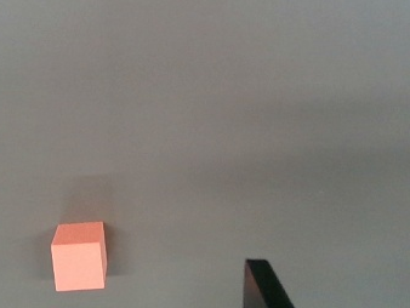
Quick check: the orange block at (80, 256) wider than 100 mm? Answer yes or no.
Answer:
No.
